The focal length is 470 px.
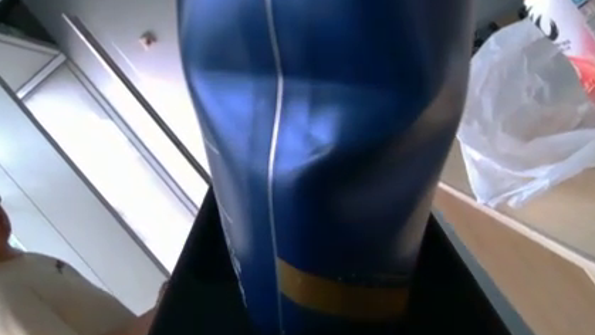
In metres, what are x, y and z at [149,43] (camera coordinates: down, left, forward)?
(-0.812, 0.968, 2.975)

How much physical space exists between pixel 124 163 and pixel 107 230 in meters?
0.706

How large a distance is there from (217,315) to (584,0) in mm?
546

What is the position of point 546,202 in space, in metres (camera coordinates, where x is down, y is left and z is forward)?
(0.035, -0.251, 0.484)

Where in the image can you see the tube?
(331, 90)

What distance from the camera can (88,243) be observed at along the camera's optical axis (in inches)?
95.07

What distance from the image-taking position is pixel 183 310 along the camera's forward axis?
0.073 metres

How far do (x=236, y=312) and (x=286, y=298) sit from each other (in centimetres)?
1.5

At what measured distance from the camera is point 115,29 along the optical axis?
295.7 cm

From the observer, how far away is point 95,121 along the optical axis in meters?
3.002

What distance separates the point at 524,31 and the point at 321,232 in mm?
612

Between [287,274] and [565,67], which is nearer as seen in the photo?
[287,274]

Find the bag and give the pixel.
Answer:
(557, 118)

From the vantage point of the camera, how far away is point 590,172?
473 mm

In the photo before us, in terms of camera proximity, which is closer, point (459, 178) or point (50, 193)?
point (459, 178)

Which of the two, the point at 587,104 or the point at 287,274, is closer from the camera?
the point at 287,274

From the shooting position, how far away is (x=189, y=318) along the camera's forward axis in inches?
2.81

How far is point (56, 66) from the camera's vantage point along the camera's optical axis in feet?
9.707

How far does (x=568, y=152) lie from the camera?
0.496 metres
